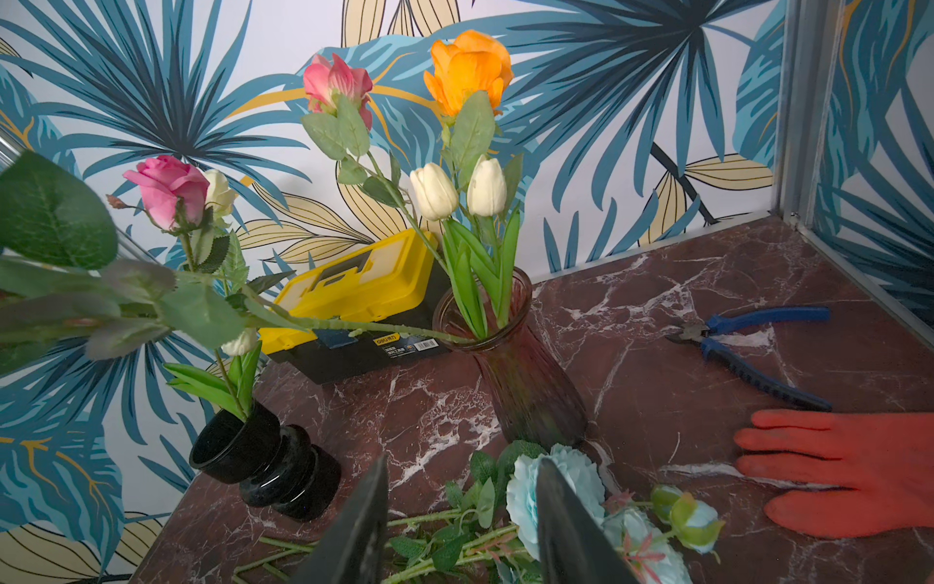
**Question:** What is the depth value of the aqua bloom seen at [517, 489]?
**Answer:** 24.8 cm.

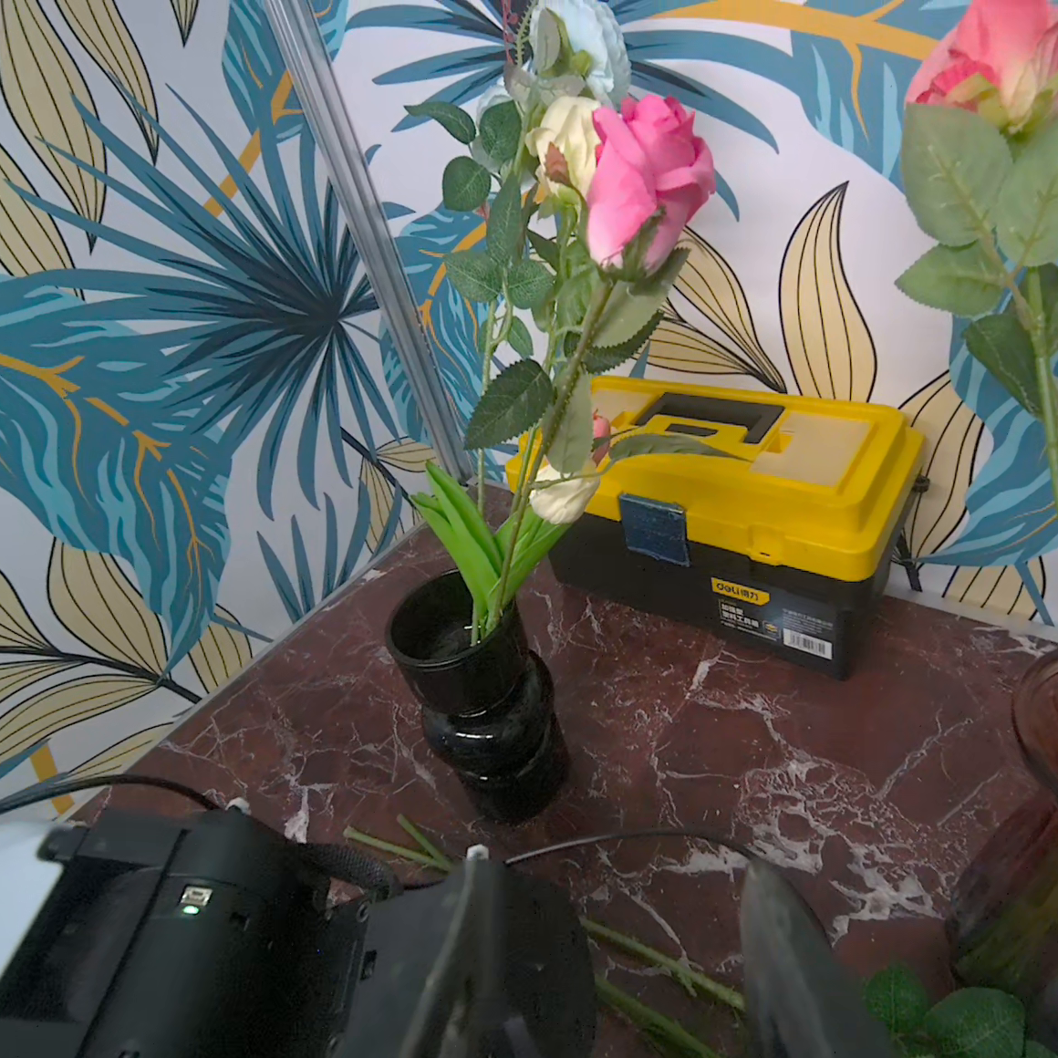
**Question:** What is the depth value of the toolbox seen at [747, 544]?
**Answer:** 49.0 cm.

